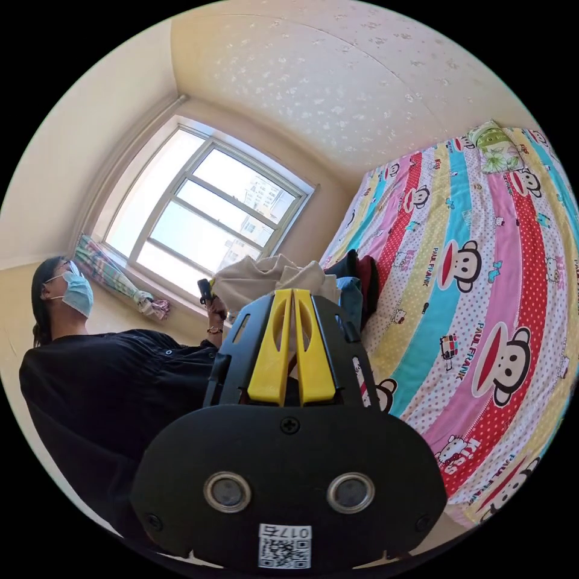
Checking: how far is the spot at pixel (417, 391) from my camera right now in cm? 31.8
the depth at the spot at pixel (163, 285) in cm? 134.7
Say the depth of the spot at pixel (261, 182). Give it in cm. 151.7
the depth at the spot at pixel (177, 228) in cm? 134.8
